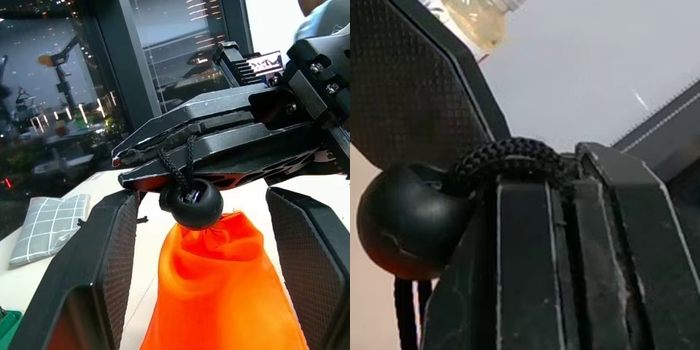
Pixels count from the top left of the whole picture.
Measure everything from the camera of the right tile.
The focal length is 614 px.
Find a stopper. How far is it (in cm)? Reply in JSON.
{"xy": [405, 222], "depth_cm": 8.0}
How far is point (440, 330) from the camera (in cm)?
6.3
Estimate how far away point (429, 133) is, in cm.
11.3
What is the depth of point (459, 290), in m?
0.067
